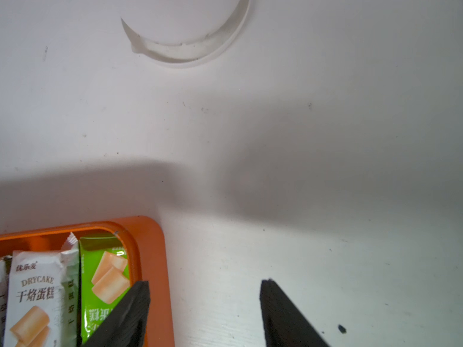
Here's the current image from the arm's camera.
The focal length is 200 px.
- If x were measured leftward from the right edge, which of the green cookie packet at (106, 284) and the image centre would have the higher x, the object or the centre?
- The object.
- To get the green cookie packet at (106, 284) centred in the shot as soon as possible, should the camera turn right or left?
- Left.
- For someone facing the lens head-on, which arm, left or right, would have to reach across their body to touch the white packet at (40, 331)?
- Left.
